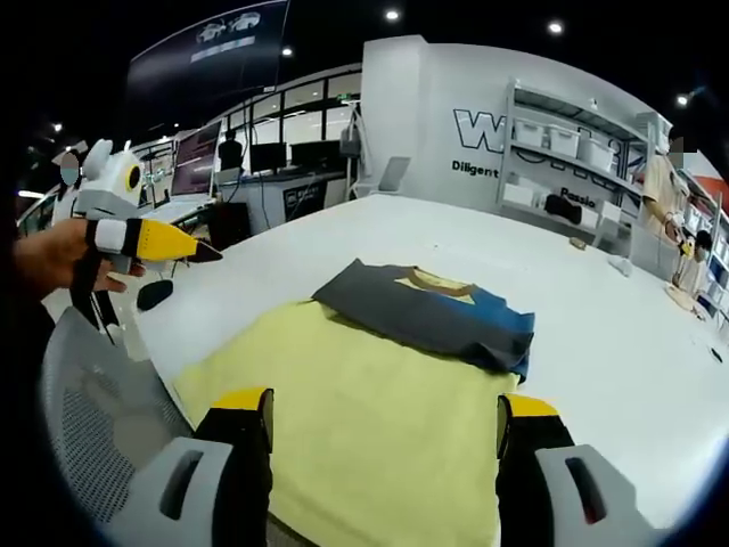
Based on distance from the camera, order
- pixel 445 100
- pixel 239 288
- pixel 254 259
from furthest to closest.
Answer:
pixel 445 100, pixel 254 259, pixel 239 288

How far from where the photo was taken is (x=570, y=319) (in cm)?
33.8

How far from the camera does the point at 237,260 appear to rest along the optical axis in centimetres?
48.7

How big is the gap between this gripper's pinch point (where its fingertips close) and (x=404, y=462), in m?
0.105

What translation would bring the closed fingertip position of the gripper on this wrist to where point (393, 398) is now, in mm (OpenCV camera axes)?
(3, 60, 99)

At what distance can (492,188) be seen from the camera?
2.290 metres

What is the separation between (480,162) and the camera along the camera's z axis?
2221mm

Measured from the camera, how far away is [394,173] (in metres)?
2.139

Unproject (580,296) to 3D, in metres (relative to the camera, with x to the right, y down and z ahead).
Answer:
(0.460, 0.027, 0.407)

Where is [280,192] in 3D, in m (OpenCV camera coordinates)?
(-0.895, -0.848, 1.943)

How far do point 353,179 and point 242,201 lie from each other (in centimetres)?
128.6

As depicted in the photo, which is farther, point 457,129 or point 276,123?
point 276,123

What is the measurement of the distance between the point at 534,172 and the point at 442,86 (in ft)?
4.610

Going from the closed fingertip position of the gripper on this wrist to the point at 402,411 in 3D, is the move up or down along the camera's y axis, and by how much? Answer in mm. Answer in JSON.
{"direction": "down", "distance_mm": 69}

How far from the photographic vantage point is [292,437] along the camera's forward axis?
17.9cm

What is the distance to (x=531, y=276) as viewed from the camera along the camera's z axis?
0.475 m

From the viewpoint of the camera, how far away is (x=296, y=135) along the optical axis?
3.404 meters

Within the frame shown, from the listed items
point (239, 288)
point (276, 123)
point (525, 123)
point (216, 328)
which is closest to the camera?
point (216, 328)

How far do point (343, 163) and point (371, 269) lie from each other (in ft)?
8.309

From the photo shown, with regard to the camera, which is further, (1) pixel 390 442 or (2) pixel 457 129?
(2) pixel 457 129

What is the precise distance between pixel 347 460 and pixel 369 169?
2.695m

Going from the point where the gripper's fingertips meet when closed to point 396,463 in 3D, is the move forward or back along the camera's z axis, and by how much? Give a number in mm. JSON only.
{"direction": "forward", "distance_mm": 37}

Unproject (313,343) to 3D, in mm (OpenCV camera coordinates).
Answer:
(-82, 74, 289)

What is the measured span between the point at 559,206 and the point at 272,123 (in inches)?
184.14

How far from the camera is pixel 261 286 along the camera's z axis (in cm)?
39.7

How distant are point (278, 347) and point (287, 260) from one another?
260mm

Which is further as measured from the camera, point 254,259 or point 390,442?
point 254,259
